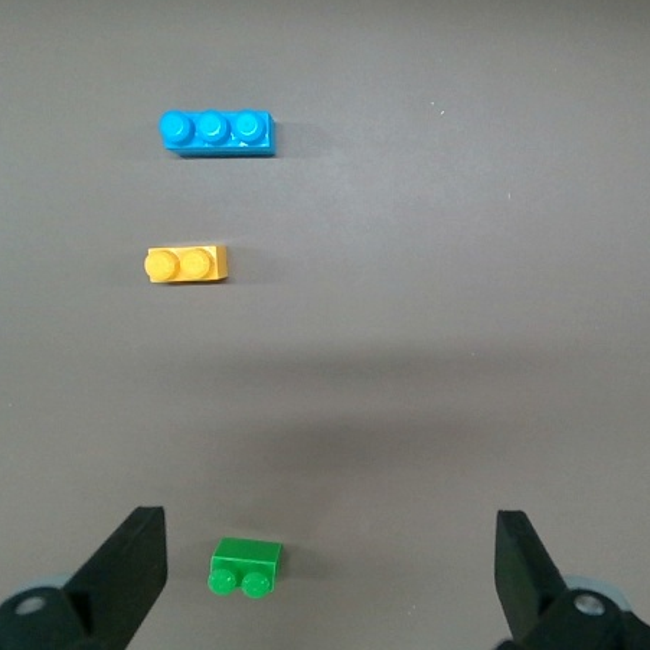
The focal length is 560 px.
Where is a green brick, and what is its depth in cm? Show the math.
Position in the image: (247, 568)
Edges: (211, 564), (277, 571)
Apparent size = sqrt((277 - 211)**2 + (571 - 564)**2) = 66 px
Actual size ~ 6.4 cm
Distance from the camera = focal length * actual size / apparent size = 560 * 6.4 / 66 = 54.3 cm
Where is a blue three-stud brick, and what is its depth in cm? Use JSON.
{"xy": [216, 131], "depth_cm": 48.2}
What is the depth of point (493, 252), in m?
0.546
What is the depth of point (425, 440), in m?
0.565
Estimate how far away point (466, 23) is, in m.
0.524
